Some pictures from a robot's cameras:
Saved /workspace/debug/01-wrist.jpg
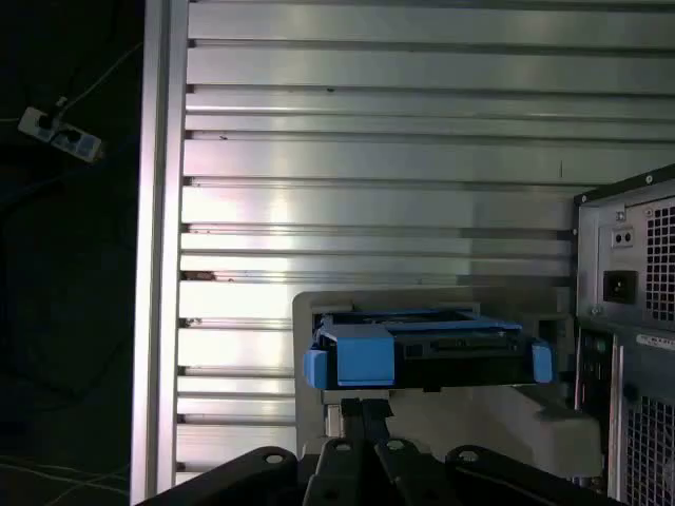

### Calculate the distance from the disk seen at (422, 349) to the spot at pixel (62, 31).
1487 millimetres.

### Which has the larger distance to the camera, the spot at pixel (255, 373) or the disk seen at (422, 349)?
The spot at pixel (255, 373).

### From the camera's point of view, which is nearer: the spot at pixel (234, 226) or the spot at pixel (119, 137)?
The spot at pixel (234, 226).

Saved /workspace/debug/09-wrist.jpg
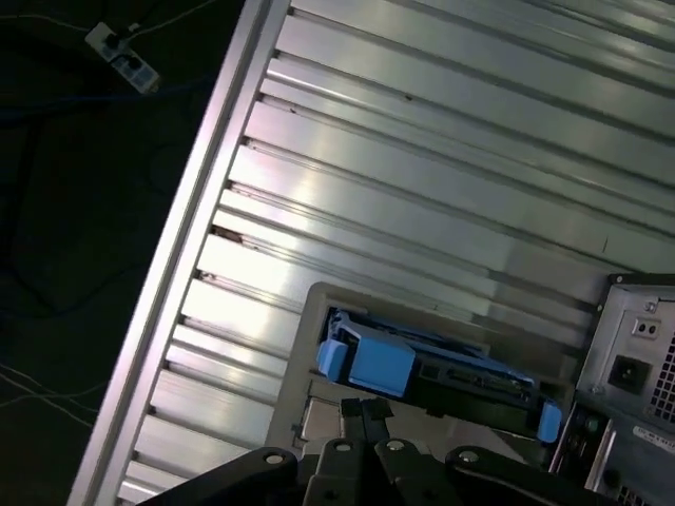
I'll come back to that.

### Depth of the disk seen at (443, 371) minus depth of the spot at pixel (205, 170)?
-164 millimetres.

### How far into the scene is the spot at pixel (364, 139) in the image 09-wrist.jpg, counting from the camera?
359 millimetres.

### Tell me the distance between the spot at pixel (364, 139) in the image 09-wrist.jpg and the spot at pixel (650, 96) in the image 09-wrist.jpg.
254 millimetres.

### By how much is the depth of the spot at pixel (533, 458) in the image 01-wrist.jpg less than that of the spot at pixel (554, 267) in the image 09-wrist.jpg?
137 millimetres.

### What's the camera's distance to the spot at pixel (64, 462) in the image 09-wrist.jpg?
1156 millimetres.

